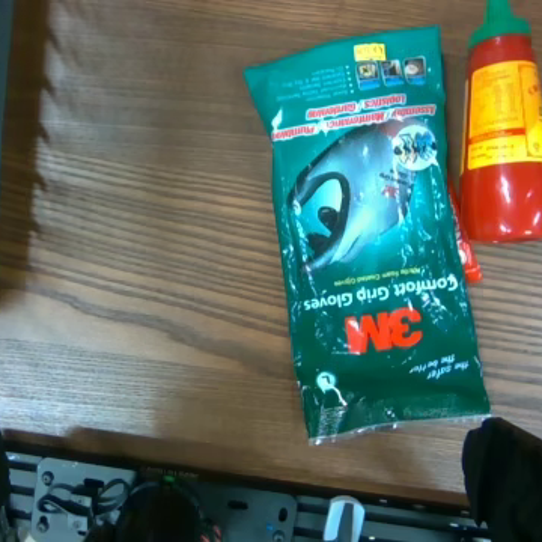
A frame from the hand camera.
Suppose the mint-green packet near (351,98) and the bottle near (508,178) switched positions. On which side of the mint-green packet near (351,98) would the bottle near (508,178) then be, left or right? left
Looking from the camera, on which side of the bottle near (508,178) would you fail to find the mint-green packet near (351,98), left or right? right
